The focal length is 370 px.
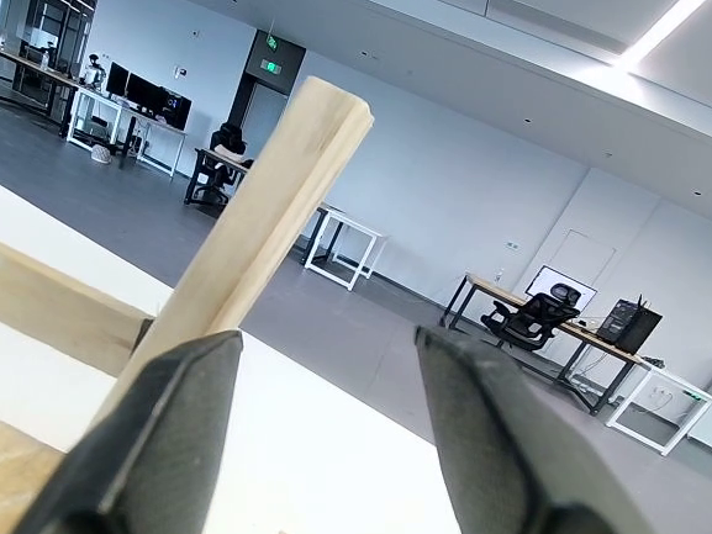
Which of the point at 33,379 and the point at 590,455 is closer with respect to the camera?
the point at 590,455

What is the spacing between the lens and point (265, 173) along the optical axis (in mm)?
112

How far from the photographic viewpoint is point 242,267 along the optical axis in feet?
0.368

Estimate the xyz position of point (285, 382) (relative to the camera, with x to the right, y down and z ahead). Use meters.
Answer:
(-0.076, 0.126, 0.394)

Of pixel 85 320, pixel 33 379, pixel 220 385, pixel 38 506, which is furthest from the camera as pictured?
pixel 33 379

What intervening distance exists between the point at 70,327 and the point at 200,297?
0.227ft

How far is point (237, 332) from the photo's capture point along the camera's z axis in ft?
0.335

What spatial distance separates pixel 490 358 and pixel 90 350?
147 millimetres

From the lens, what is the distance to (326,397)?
1.318 feet

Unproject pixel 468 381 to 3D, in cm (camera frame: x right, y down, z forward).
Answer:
(2.1, 2.1, 6.9)

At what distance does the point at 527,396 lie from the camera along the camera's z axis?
6.4 cm

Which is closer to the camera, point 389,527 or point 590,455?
point 590,455

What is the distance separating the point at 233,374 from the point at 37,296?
0.096 metres

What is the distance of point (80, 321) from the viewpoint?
13.8cm

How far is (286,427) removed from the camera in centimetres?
33.2

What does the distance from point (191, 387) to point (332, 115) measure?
8.2 centimetres

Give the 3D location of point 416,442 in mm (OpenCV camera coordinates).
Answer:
(66, 192, 400)

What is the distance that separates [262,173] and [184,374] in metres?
0.066

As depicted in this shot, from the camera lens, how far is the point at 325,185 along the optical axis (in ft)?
0.375

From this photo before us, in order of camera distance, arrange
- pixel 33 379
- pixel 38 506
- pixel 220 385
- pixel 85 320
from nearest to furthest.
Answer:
pixel 38 506 → pixel 220 385 → pixel 85 320 → pixel 33 379

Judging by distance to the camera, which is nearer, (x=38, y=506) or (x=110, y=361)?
(x=38, y=506)

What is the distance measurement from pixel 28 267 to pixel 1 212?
1.657 feet

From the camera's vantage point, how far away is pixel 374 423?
397 mm
